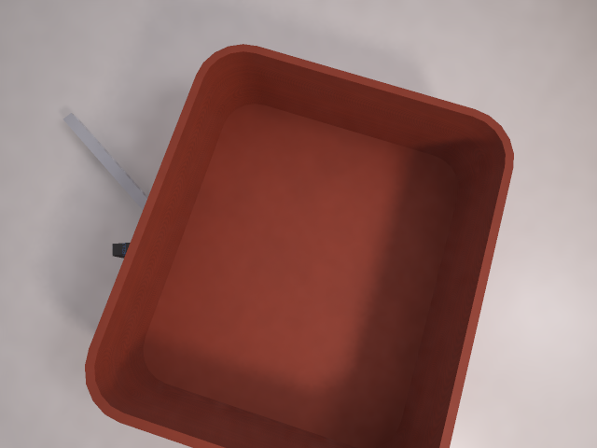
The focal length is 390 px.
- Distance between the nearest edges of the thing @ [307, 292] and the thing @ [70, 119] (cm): 0.9
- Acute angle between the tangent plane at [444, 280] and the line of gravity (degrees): 0
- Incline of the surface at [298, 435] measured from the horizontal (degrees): 90
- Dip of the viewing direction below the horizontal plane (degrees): 80
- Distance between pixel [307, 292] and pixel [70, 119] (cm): 34.4
